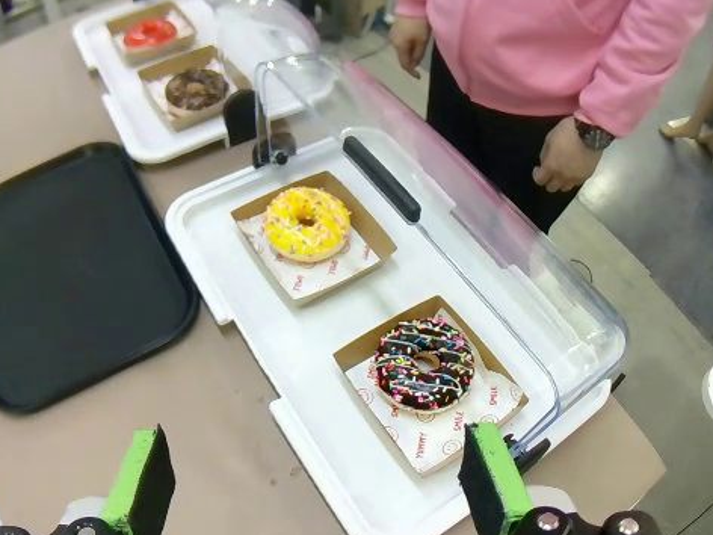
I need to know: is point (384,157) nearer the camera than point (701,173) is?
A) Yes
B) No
A)
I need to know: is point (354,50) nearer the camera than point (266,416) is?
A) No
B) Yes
A)
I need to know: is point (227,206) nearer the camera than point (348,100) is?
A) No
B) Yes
A)
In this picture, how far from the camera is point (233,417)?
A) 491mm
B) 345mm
A)
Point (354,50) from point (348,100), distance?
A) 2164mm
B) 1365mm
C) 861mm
A)
